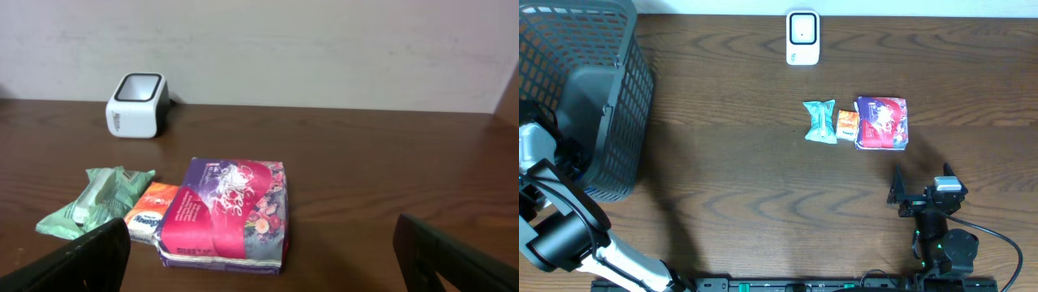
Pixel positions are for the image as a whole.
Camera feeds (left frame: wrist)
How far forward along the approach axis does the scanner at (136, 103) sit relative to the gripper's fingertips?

35.9cm

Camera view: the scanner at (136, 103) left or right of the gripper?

Left

